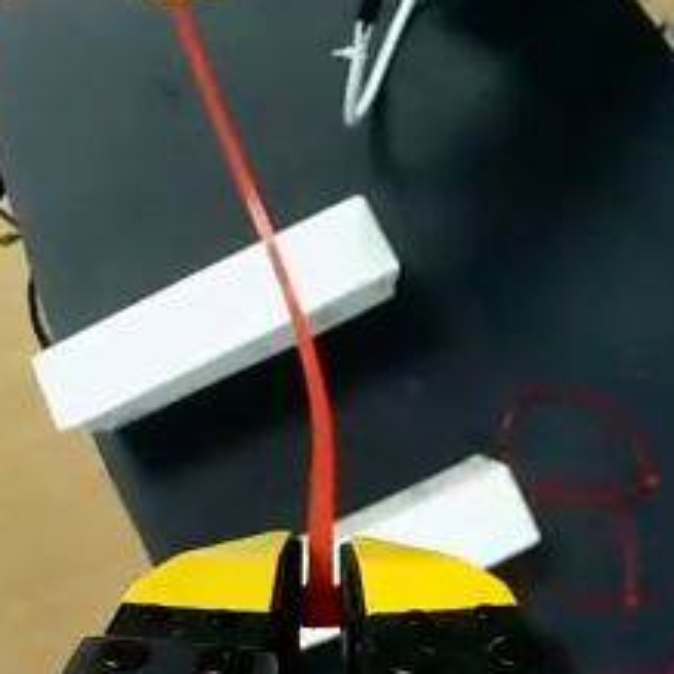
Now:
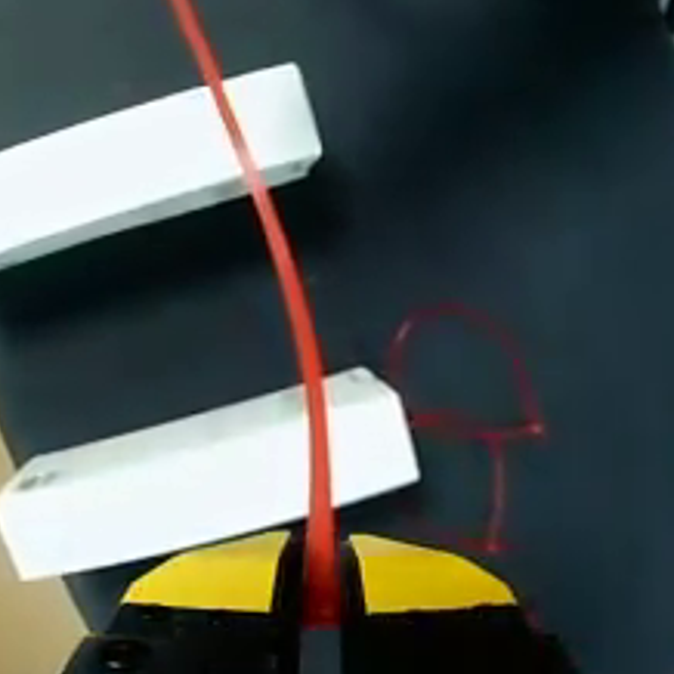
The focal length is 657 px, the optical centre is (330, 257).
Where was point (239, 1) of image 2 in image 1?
[303, 149]
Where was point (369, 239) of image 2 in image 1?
[463, 339]
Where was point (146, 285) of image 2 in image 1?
[269, 415]
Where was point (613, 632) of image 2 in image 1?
out of view
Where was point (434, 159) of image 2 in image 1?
[507, 254]
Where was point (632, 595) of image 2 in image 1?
out of view
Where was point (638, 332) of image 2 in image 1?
out of view
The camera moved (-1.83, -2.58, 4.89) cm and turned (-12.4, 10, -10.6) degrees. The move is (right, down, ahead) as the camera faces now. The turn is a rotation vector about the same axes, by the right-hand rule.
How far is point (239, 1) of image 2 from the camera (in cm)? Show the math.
In image 1: (303, 149)
Lens distortion: too large to triangulate
Depth ≈ 50.5 cm
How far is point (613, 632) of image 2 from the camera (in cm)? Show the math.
In image 1: out of view, so can't triangulate
Depth ≈ 54.4 cm
